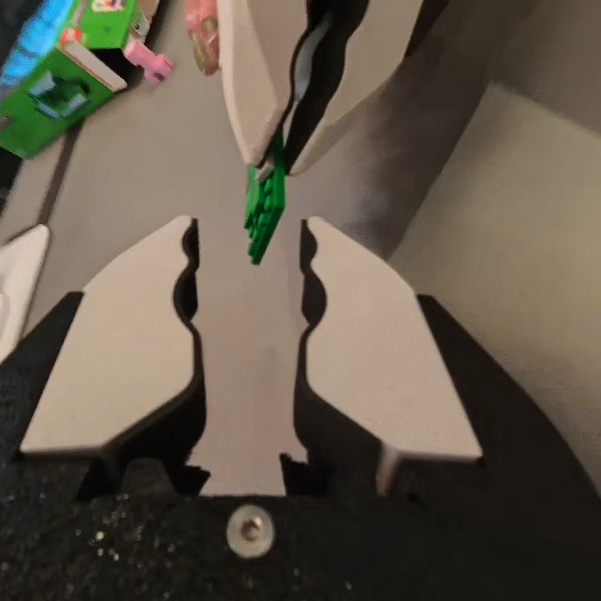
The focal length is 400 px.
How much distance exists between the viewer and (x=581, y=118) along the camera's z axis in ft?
0.488

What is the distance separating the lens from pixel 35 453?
0.196 feet

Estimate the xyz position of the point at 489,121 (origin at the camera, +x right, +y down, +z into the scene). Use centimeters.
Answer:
(7.4, -7.3, 16.6)

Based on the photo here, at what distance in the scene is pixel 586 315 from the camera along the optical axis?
0.134 metres

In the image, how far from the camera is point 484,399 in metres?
0.078

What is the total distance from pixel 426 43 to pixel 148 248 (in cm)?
17.8

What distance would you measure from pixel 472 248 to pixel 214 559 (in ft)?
0.451

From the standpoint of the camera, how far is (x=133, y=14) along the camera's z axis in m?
0.361

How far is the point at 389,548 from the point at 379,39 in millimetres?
135

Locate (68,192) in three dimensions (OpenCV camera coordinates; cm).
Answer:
(-26.0, -12.1, 40.6)

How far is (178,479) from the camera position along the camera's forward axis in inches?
7.88

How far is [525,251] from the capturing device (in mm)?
147

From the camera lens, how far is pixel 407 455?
0.224 feet

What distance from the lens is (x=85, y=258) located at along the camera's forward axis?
0.333 m

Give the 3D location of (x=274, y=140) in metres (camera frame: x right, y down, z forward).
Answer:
(-0.009, -0.052, 0.125)
